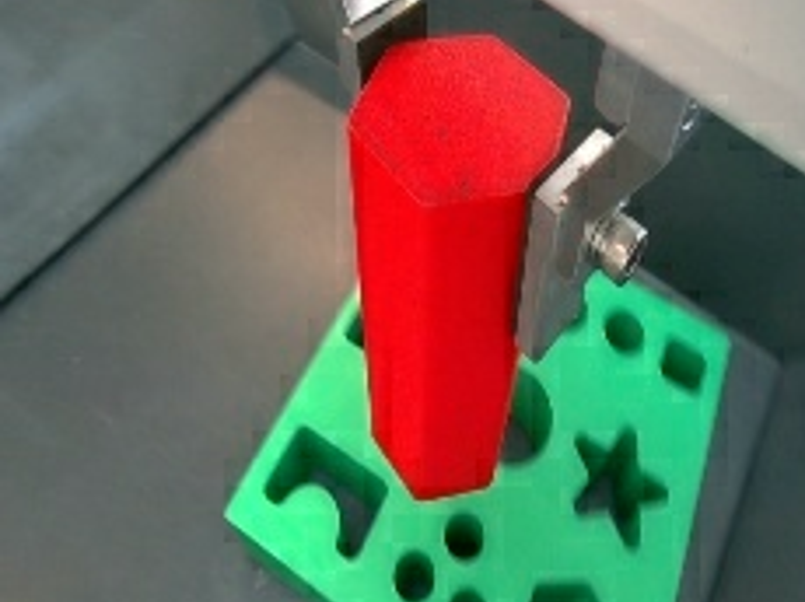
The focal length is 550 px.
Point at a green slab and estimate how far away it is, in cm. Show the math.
Pixel: (586, 533)
Edges: (256, 462), (684, 555)
Size in pixels = √((684 − 256)² + (555 − 462)²) = 438 px
Actual size ≈ 24.1 cm
Depth = focal length × actual size / size in pixels = 550 × 24.1 / 438 = 30.3 cm
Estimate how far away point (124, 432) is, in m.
0.37
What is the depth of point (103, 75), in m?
0.45
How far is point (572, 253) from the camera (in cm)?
11.8
